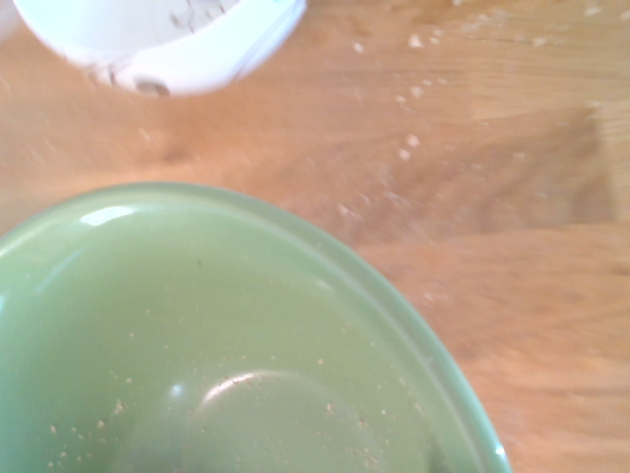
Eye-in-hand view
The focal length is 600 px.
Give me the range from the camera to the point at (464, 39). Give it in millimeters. About 274 mm from the camera.
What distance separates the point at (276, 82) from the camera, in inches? Close to 11.6 in.
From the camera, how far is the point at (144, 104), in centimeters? Maybe 30.8 cm.
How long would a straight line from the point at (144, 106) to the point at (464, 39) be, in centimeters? About 16.1 cm.
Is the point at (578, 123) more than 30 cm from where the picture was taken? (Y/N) N
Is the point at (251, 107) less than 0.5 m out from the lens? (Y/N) Y
